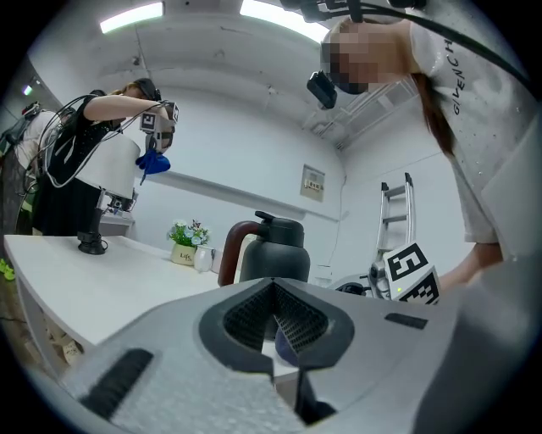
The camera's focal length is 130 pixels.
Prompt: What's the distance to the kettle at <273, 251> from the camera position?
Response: about 0.7 feet

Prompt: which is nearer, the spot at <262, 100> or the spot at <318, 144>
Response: the spot at <262, 100>

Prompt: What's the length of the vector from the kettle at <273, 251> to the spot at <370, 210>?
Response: about 7.0 feet

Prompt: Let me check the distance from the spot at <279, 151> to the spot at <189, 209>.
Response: about 5.5 feet

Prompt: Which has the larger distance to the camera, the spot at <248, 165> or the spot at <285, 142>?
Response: the spot at <285, 142>

